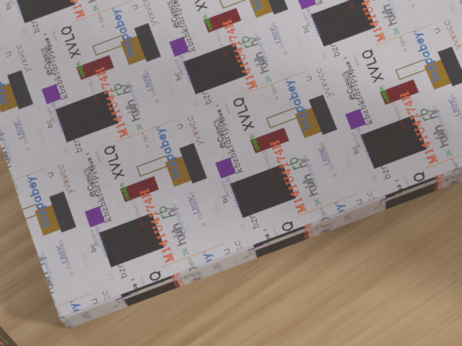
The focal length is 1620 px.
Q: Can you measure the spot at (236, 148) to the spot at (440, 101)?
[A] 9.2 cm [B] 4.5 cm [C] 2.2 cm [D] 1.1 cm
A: A
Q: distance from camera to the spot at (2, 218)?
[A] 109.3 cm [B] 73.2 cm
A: B
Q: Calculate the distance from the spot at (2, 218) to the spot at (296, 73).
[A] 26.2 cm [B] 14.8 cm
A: B
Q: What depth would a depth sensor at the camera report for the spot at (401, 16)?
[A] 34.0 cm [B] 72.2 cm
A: B
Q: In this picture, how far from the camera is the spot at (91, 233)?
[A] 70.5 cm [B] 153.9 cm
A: A
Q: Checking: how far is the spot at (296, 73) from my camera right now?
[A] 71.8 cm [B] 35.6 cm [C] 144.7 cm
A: A
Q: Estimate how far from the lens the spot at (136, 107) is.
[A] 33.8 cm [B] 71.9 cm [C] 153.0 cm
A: B
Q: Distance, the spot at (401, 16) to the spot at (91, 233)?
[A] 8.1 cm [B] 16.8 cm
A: B
